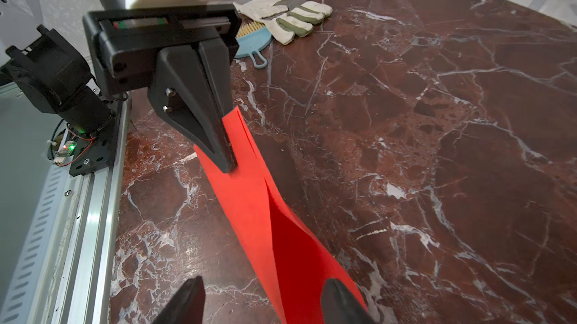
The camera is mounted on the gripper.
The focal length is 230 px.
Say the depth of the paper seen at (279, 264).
0.137 metres.
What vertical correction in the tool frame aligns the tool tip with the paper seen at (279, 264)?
Down by 0.027 metres.
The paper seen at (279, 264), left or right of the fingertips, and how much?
Right by 0.010 metres.
